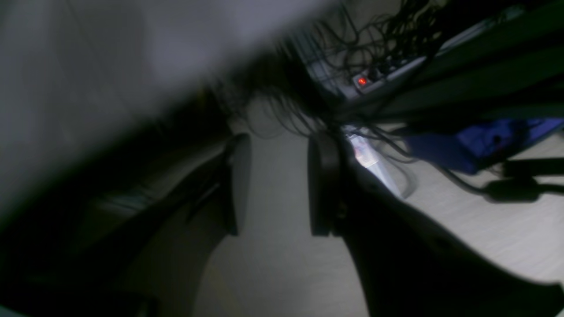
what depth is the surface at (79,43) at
155 millimetres
